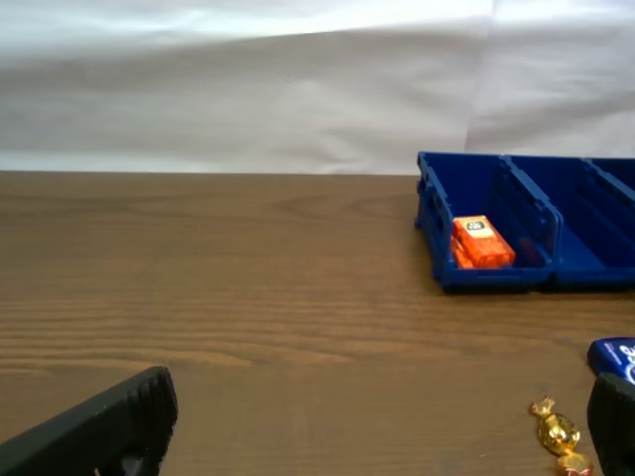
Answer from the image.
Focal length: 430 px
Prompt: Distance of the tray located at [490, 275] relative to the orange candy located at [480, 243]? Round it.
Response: Just about 3 cm.

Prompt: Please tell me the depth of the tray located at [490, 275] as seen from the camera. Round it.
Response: 38 cm from the camera.

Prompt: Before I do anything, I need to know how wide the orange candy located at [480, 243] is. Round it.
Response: Just about 5 cm.

